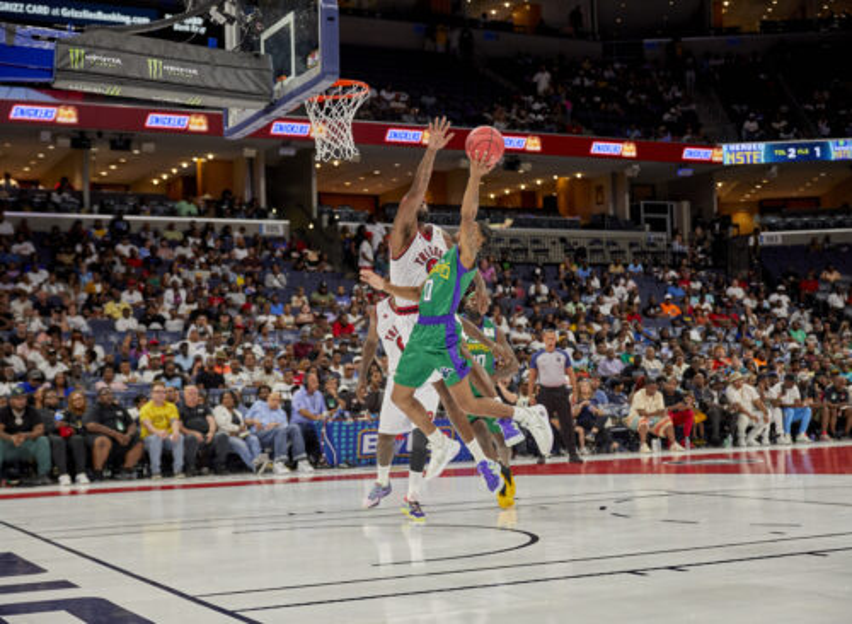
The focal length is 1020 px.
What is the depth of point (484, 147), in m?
6.79
